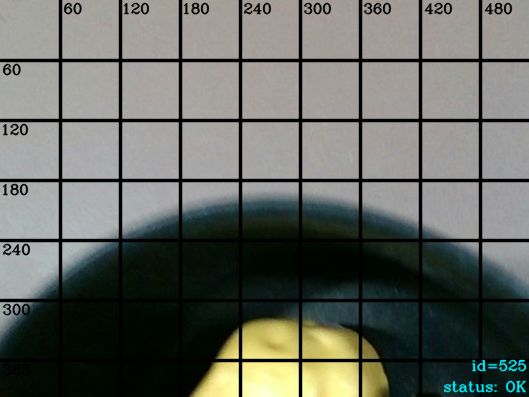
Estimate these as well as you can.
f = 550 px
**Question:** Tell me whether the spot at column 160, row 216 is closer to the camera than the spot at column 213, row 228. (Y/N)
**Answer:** N

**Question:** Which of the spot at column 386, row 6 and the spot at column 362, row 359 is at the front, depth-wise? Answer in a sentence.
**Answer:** Out of the spot at column 386, row 6 and the spot at column 362, row 359, closest to the camera is the spot at column 362, row 359.

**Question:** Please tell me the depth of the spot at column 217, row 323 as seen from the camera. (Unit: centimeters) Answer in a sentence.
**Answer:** The range from the camera to the spot at column 217, row 323 is 19.9 cm.

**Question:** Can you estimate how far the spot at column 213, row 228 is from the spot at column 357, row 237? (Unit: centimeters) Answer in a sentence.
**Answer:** The spot at column 357, row 237 and the spot at column 213, row 228 sit about 3.6 cm from each other.

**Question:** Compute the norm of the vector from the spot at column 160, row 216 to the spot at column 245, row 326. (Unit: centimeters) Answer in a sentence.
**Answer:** The actual distance between the spot at column 160, row 216 and the spot at column 245, row 326 is close to 7.9 cm.

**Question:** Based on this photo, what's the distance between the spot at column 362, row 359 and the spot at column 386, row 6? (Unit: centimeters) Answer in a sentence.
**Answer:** The distance of the spot at column 362, row 359 from the spot at column 386, row 6 is about 14.0 cm.

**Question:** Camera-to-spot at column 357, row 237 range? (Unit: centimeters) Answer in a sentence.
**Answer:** As far as I can tell, the spot at column 357, row 237 is 13.4 cm from the camera.

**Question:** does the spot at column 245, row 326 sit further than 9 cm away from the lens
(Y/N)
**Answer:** Y

